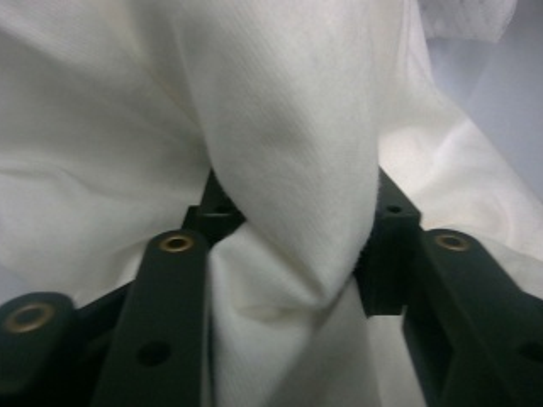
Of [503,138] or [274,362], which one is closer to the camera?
[274,362]

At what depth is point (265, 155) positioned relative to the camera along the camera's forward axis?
7.2cm

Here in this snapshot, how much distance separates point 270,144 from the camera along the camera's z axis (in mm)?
71

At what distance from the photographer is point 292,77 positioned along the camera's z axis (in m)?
0.066

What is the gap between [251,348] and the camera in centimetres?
6.5

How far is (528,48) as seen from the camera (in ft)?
0.617

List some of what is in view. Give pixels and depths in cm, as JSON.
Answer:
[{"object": "cloth", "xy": [282, 102], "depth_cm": 6.8}]

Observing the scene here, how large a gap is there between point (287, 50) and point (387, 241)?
0.045m

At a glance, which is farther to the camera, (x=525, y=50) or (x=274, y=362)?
(x=525, y=50)

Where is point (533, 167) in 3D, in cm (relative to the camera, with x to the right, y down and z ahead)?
(12.0, -1.7, 16.8)

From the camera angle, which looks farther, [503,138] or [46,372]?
[503,138]

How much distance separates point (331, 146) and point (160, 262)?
4.0cm

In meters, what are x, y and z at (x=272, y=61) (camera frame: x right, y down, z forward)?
(0.000, -0.025, 0.065)

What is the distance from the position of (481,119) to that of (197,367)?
0.164 metres

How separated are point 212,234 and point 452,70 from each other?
14.1cm

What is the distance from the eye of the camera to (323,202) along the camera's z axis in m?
0.072

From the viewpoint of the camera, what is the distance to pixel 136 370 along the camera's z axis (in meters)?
0.049

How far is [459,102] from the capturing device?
0.526 ft
